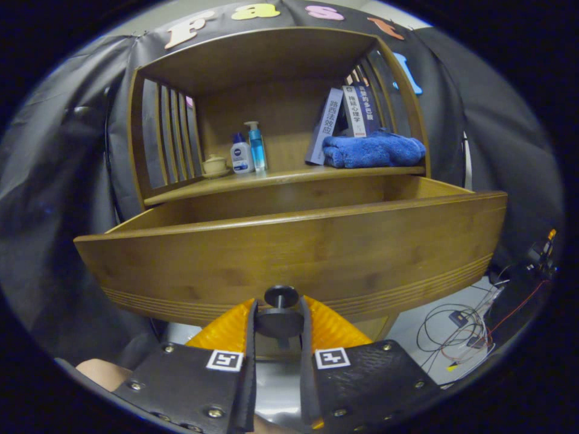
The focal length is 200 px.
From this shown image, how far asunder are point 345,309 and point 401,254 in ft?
0.25

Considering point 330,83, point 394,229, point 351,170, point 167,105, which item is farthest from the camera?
point 330,83

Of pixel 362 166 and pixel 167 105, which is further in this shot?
pixel 167 105

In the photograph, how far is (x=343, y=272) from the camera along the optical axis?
0.15 metres

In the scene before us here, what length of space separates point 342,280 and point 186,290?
14.0 centimetres

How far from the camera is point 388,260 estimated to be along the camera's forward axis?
145 mm

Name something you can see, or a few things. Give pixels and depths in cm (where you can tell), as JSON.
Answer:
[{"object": "pale floor", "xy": [414, 328], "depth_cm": 35.2}, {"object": "drawer", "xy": [294, 256], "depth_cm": 14.2}, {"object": "cup", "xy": [215, 165], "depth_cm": 54.8}, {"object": "wooden cabinet", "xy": [275, 66]}, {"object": "countertop", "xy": [275, 176], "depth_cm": 31.0}, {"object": "blue towel", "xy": [373, 150], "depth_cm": 28.5}]

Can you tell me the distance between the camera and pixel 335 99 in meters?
0.42

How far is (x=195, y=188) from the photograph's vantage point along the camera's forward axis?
0.35m

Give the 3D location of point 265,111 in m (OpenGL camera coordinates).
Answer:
(-0.077, 0.415, -0.584)

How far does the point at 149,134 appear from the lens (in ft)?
1.80

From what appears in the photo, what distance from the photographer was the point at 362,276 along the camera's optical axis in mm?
148

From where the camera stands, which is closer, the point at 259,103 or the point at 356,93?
the point at 356,93

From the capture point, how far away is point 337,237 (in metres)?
0.14

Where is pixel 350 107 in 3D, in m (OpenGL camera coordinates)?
(0.162, 0.328, -0.422)

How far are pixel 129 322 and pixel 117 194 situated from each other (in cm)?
57.9

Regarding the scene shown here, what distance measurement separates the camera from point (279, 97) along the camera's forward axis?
56.4 centimetres

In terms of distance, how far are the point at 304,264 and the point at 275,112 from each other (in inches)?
24.98
